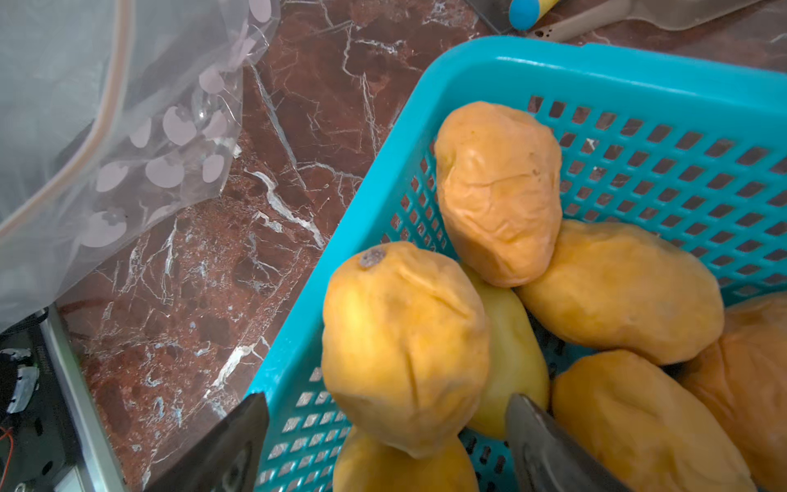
My fingers vs the teal basket at (670, 128): how far apart, left to right? About 12.5cm to the right, I think.
What's the distance from the claw tips to the bright yellow wrinkled potato at (406, 335)? It measures 3.2cm.
Along the line the hand is pointing, how far ahead of the fingertips does the teal basket at (670, 128) lie? Around 6.9cm forward.
Give the lateral move that would center the gripper on the lumpy orange oval potato at (496, 151). Maybe 4.5cm to the right.
distance from camera to the lumpy orange oval potato at (496, 151)? Somewhere near 11.5cm.
